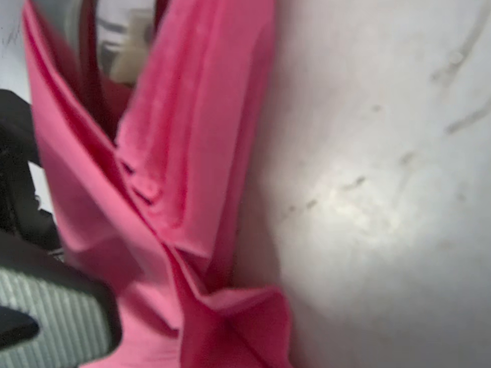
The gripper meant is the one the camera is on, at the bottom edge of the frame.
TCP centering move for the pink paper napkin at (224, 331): right 4 mm, up 16 mm
